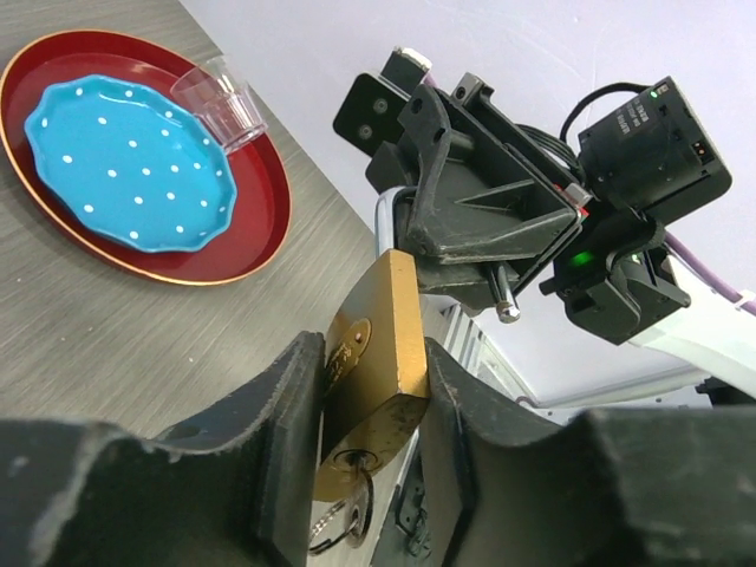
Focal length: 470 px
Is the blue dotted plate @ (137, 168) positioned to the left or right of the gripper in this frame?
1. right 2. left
2. left
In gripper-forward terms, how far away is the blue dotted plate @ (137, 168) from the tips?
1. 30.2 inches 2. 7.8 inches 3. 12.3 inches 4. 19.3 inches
3. 12.3 inches
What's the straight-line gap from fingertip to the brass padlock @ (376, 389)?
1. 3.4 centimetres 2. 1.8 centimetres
1. 3.4 centimetres
